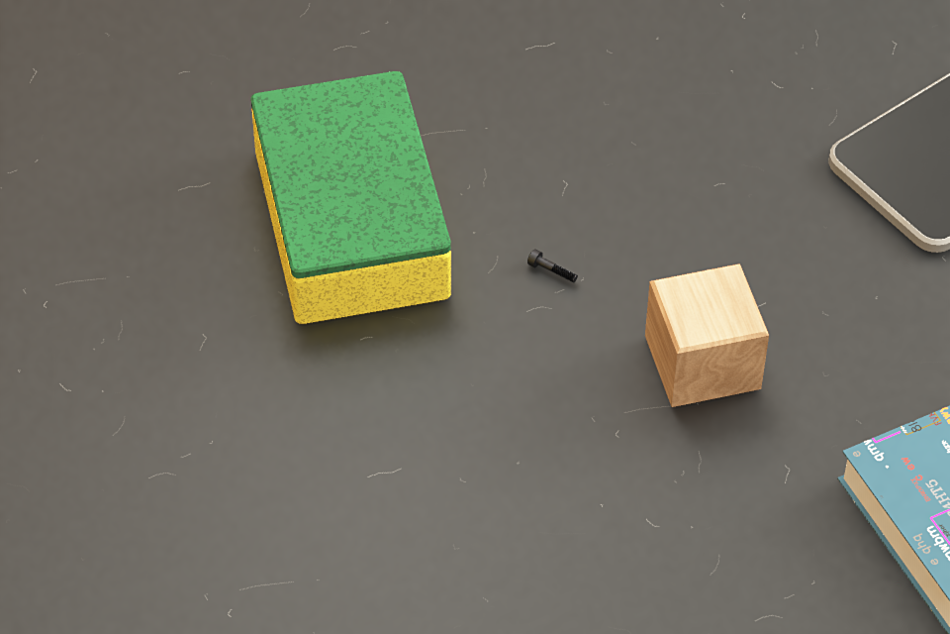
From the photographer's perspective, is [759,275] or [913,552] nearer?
[913,552]

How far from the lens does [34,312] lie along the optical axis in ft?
3.84

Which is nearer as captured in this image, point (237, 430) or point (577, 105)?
point (237, 430)

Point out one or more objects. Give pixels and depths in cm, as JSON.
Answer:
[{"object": "bolt", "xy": [549, 265], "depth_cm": 118.2}]

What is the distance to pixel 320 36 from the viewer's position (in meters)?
1.28

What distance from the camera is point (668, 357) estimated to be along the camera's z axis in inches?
44.39

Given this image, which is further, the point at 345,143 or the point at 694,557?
the point at 345,143

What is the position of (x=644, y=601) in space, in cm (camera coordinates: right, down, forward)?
(6.8, 11.4, 108.0)

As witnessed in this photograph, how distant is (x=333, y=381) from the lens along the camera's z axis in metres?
1.15

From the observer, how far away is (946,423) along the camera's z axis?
1112mm

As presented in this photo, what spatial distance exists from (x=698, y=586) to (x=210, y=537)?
0.20 m

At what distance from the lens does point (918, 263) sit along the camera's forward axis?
1.19m

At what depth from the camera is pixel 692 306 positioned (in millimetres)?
1124

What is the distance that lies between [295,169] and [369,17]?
13.9cm

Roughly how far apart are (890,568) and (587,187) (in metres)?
0.23

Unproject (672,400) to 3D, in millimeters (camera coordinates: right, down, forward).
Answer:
(83, 35, 1136)

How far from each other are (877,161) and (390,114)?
0.725ft

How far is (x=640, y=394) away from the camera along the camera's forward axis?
45.09 inches
